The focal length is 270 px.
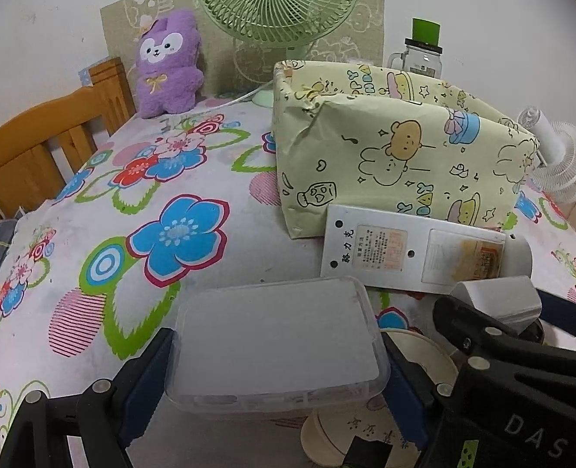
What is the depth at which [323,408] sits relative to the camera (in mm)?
93

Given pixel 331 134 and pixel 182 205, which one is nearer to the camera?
pixel 331 134

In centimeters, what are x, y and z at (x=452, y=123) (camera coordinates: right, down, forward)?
(9.2, -6.4, 11.9)

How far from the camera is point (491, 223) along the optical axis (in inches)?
7.03

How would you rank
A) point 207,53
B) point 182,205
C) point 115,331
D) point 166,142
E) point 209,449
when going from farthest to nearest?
1. point 207,53
2. point 166,142
3. point 182,205
4. point 115,331
5. point 209,449

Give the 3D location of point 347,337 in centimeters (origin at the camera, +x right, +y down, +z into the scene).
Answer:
(2.3, 3.9, 9.4)

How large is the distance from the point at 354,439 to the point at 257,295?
7.5 centimetres

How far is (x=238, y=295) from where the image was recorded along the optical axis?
11.3cm

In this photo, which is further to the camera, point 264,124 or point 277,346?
point 264,124

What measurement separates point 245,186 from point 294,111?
0.409ft

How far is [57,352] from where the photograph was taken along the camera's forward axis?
0.379ft

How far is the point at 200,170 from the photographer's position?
10.22 inches

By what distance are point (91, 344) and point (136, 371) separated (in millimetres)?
94

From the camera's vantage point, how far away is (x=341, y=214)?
0.14 m

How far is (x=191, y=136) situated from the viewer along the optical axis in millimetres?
332

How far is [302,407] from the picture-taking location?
78mm

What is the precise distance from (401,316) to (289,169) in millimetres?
104
